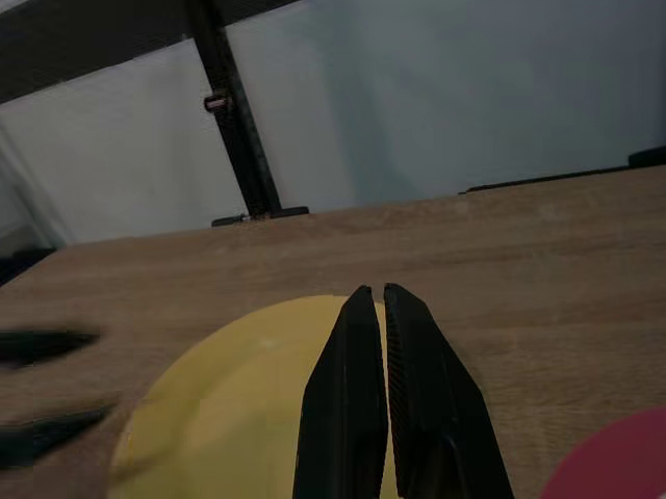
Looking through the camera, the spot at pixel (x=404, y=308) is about 88 millimeters away.
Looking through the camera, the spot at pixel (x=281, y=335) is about 333 millimeters away.
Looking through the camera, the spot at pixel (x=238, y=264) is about 489 millimeters away.
